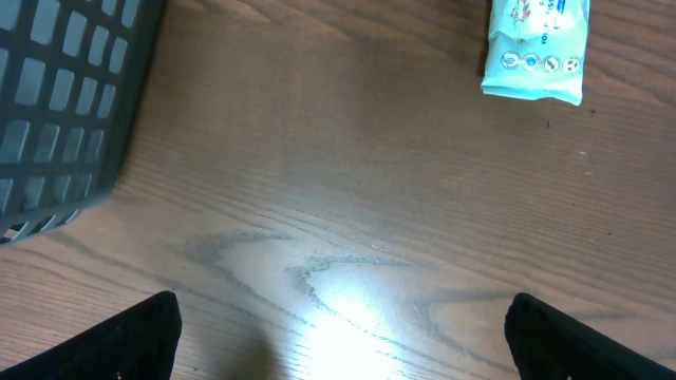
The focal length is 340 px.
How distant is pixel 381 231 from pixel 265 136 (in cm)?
13.4

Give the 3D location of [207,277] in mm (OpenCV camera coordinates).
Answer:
(-122, 80, 316)

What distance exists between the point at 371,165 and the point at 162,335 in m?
0.235

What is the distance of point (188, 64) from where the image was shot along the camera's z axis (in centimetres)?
30.6

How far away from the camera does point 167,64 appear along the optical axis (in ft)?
1.006

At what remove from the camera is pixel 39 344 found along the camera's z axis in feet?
1.069

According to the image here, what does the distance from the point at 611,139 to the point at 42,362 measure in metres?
0.381

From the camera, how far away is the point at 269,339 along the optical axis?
1.039 feet

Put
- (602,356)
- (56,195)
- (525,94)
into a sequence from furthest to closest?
(525,94) → (56,195) → (602,356)

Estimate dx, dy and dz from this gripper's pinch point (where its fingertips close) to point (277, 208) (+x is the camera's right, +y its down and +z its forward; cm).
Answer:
(-5.5, -1.8, 21.5)

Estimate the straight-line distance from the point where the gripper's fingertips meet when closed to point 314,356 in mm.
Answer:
252

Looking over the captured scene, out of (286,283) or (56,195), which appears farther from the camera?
(286,283)

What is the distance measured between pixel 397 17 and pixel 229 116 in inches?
6.77

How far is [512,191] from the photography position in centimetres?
30.1

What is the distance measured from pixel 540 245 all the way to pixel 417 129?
0.150 m

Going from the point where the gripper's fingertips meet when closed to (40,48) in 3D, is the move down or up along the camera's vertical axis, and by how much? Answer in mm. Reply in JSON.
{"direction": "up", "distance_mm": 115}

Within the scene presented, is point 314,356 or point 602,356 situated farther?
point 314,356

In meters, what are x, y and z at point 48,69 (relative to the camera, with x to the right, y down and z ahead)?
(-0.174, -0.073, 0.202)

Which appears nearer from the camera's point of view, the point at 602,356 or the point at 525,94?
the point at 602,356

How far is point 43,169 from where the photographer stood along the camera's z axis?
8.72 inches

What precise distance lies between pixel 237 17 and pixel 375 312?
293 millimetres

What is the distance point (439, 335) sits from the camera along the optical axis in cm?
31.0

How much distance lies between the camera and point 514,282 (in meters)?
0.305

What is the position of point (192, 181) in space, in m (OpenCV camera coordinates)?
(-0.134, -0.009, 0.312)

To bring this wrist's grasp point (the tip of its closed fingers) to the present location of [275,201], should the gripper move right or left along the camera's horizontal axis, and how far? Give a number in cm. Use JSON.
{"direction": "left", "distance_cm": 5.7}

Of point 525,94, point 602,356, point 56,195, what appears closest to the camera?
point 602,356

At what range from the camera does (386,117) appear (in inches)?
11.90
